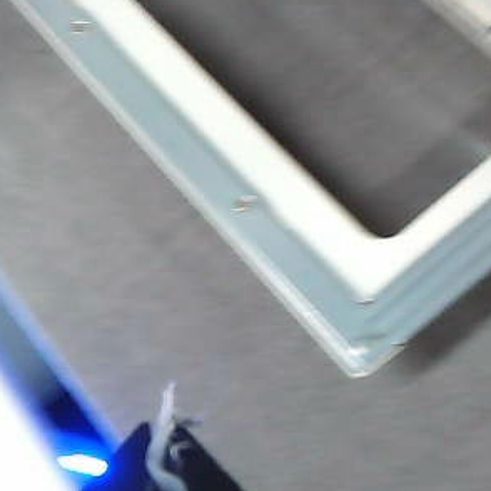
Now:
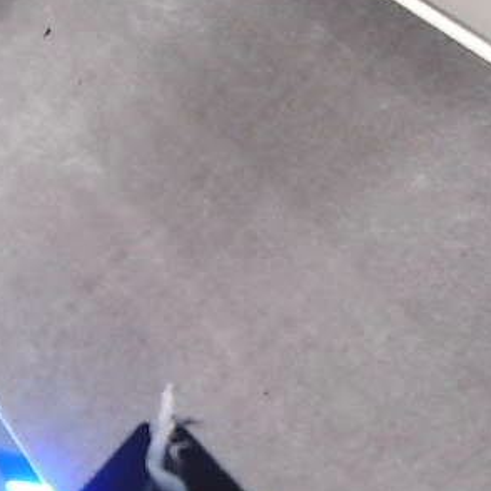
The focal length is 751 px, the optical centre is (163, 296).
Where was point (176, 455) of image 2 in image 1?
on the gripper
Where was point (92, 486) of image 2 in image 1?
on the gripper
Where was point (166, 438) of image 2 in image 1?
on the gripper
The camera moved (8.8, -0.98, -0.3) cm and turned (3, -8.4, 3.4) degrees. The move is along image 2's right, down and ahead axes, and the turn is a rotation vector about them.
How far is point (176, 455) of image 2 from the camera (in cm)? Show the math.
Same point in image 1: it moves with the camera, so can't triangulate
Depth by eye: about 11.4 cm
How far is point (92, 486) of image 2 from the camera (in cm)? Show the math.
Same point in image 1: it moves with the camera, so can't triangulate
Depth by eye: about 10.3 cm
